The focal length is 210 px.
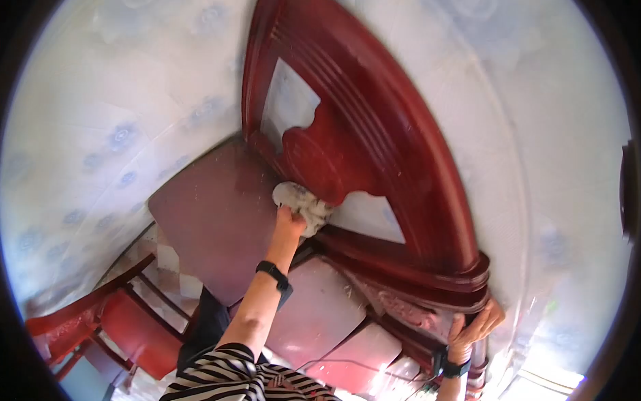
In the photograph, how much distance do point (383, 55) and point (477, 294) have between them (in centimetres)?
30.1

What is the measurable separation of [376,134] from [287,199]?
323mm

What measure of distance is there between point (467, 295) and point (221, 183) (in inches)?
25.06

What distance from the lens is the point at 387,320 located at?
65.4 centimetres

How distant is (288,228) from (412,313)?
382 millimetres

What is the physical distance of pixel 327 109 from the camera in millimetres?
228

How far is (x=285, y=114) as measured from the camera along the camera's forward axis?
0.501 meters

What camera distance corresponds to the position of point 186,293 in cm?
110.7

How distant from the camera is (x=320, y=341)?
690 millimetres

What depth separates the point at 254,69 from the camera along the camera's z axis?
9.84 inches

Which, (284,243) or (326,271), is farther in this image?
(326,271)

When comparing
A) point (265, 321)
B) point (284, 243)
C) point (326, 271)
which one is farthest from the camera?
point (326, 271)

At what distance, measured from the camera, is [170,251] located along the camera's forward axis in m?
0.864

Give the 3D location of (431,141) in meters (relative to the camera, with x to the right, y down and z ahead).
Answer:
(0.105, -0.054, 0.172)

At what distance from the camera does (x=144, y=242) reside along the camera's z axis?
838 mm

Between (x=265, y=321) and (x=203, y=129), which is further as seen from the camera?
(x=203, y=129)

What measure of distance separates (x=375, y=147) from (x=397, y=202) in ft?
0.231

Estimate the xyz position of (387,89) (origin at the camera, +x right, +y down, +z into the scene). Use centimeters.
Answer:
(6.0, -9.9, 16.3)

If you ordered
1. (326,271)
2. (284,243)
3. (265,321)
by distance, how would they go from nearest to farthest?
(265,321)
(284,243)
(326,271)

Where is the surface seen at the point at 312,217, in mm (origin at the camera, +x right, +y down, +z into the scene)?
(-18, 41, 488)

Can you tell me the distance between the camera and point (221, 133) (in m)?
0.536

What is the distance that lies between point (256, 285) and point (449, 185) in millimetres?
335
